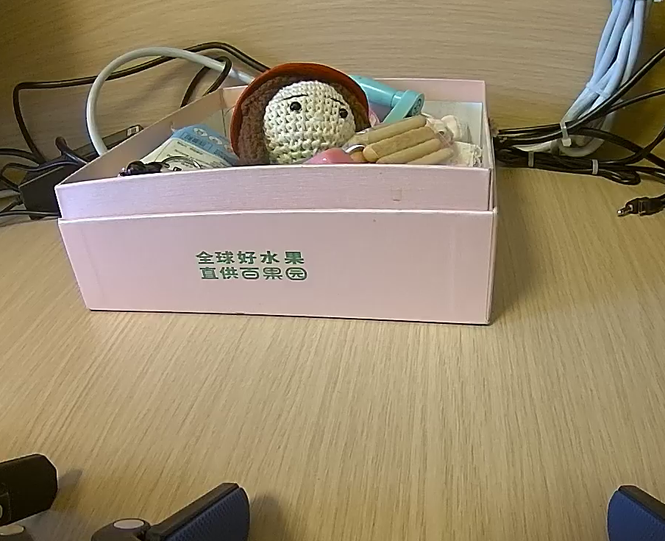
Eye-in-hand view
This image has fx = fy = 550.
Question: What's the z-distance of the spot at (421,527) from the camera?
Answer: The z-distance from the camera to the spot at (421,527) is 13.6 centimetres.

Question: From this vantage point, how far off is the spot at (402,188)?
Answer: The distance between the lens and the spot at (402,188) is 19.2 centimetres.

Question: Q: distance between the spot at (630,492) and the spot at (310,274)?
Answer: Going straight from the spot at (630,492) to the spot at (310,274) covers 14.3 centimetres.

